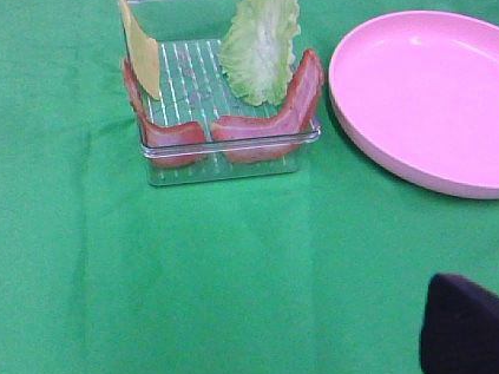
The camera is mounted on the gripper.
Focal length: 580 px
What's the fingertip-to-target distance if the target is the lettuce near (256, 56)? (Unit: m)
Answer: 0.397 m
